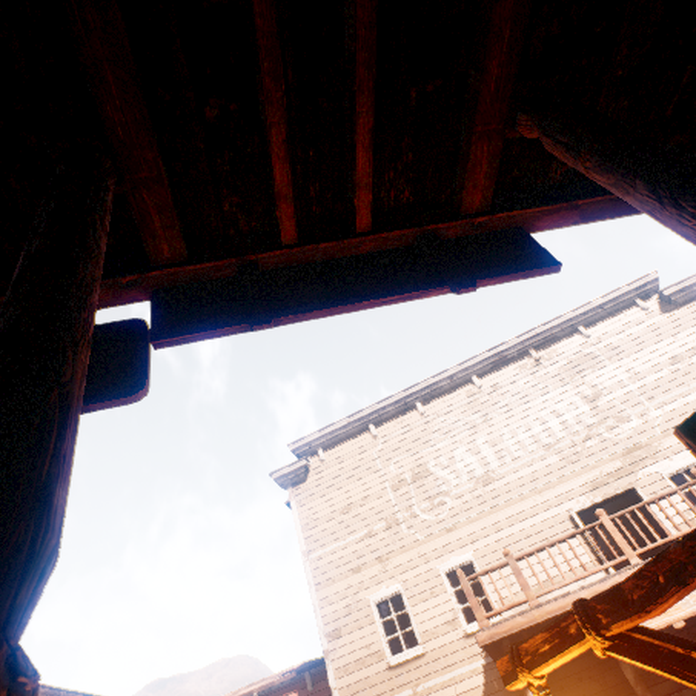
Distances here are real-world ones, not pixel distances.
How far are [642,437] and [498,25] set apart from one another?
13652 mm

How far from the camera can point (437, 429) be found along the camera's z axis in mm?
15414

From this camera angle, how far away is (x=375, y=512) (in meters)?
14.3

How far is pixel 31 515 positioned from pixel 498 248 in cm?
231

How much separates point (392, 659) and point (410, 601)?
1.40 meters

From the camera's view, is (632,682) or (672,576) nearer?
(672,576)

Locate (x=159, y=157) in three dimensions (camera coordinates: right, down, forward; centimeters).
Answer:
(-79, -79, 204)

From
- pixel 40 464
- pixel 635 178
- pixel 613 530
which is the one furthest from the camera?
pixel 613 530

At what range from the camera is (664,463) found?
12.5 m

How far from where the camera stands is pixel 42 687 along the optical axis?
19.8 metres

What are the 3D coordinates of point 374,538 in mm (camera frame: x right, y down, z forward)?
(729, 5423, 13823)

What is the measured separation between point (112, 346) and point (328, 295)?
3.17ft

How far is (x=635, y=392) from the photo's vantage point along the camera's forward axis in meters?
14.0

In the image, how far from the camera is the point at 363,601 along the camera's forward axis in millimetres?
12815

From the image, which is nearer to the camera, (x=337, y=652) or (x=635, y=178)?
(x=635, y=178)

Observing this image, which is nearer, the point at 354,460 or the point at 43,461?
the point at 43,461

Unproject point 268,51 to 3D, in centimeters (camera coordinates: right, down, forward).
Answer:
(-31, -112, 190)

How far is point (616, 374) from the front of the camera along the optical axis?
572 inches

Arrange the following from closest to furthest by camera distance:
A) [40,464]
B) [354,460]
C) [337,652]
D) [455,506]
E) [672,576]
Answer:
[40,464]
[672,576]
[337,652]
[455,506]
[354,460]

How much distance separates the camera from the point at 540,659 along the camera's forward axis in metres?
2.40

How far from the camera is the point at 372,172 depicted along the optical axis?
234 cm

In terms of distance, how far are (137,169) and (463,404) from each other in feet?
47.8

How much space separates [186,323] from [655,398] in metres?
14.8
